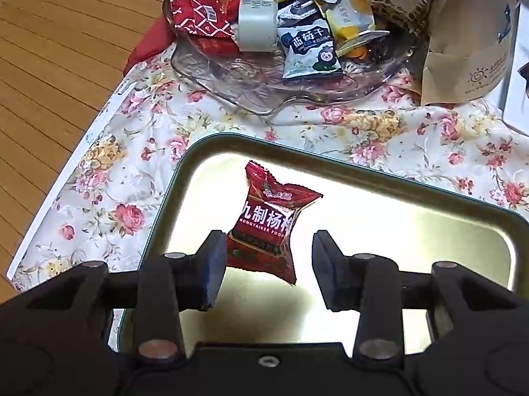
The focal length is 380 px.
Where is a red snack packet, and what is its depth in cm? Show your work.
Position in the image: (259, 235)
Opposite edges: (258, 271), (282, 184)
Apparent span = √((282 − 258)² + (271 − 184)²) = 90 px
Physical span ≈ 6.6 cm
Distance = focal length × physical span / apparent span = 380 × 6.6 / 90 = 27.9 cm
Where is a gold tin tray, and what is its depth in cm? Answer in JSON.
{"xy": [416, 224], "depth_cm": 28.4}
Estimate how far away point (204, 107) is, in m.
0.306
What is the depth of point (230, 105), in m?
0.306
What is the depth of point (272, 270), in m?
0.265
